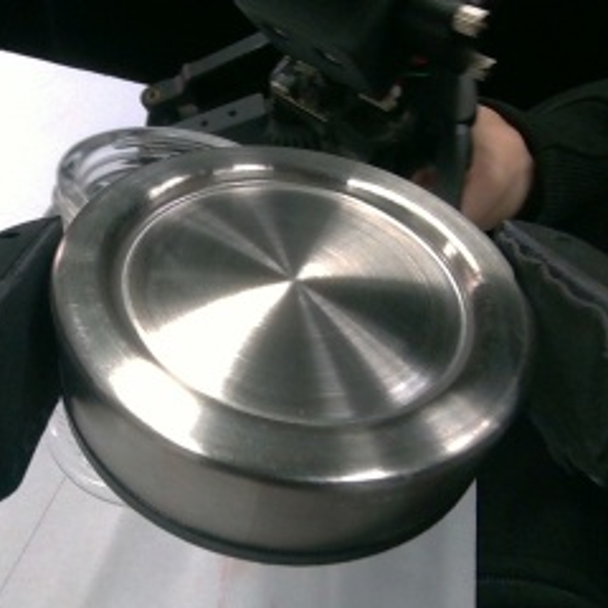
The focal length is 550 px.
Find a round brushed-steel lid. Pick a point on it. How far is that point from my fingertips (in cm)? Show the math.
Where the fingertips would meet: at (267, 280), depth ≈ 10.8 cm
Round brushed-steel lid: at (290, 300), depth ≈ 8.3 cm
Ahead = object depth - fingertip depth = 8.3 - 10.8 = -2.5 cm
Right of the fingertips ≈ 0.2 cm
Down from the fingertips ≈ 0.4 cm
Straight-line distance = √(ahead² + right² + down²) = √((-2.5)² + 0.2² + 0.4²) = 2.5 cm
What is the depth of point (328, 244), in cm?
9.0
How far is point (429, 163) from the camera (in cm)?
15.7
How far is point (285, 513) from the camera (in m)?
0.068
